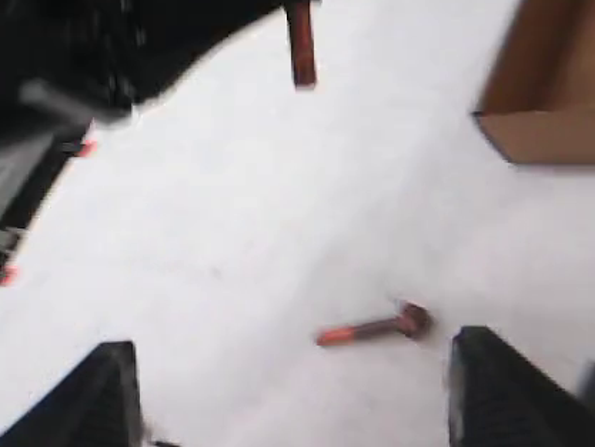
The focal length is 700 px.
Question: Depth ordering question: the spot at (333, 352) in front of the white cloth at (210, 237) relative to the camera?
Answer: Yep

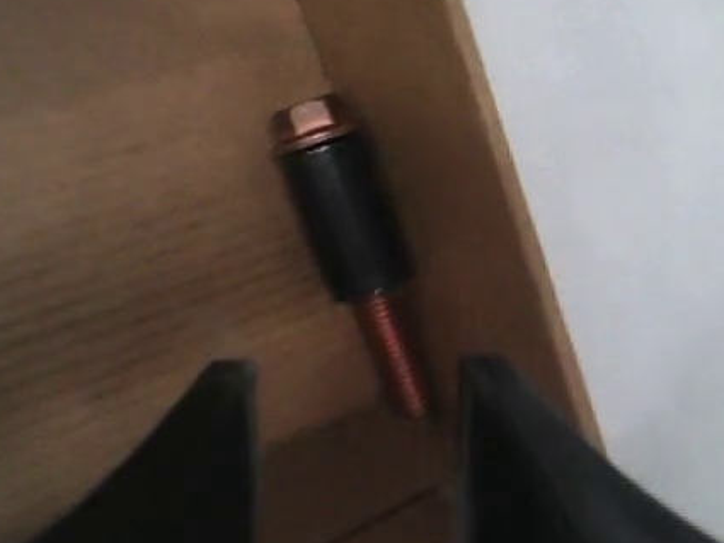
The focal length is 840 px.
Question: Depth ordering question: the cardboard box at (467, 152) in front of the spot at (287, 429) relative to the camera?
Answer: Yep

